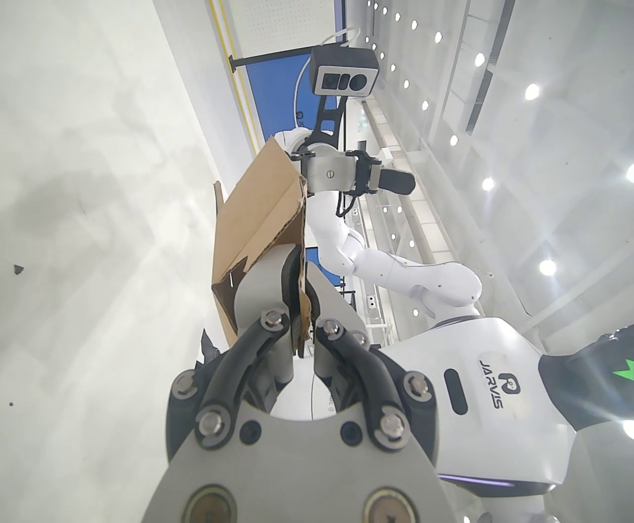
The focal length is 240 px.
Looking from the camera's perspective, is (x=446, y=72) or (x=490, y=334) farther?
(x=446, y=72)

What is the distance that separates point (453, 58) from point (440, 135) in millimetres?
1437

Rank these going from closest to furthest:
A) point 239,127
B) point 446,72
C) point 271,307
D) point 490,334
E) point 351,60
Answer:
point 271,307
point 351,60
point 490,334
point 239,127
point 446,72

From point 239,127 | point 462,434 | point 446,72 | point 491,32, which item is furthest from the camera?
point 446,72

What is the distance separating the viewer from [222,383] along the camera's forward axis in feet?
0.221

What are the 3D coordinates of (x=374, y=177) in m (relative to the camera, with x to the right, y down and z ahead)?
(0.079, -0.098, 0.260)

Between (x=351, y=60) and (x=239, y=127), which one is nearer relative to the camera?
(x=351, y=60)

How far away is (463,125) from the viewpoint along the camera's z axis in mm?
4535

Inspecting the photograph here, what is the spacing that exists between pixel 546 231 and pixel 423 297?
439.3 centimetres

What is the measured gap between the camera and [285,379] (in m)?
0.097

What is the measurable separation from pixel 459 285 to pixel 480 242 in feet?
16.638

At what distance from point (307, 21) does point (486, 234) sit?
177.86 inches

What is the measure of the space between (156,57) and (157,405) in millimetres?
523

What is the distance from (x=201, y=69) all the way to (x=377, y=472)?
7.931ft

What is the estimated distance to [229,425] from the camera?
0.057 m

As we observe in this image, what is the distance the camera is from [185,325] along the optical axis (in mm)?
400

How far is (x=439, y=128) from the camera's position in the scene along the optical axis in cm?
518.5

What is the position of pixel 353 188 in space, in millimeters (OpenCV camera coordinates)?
(59, -90, 276)

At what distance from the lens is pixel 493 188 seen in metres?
4.146

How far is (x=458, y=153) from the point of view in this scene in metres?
4.788

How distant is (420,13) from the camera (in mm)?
4745

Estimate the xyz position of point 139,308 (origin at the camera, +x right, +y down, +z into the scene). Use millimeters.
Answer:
(-211, 55, 299)

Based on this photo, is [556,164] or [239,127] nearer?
[239,127]
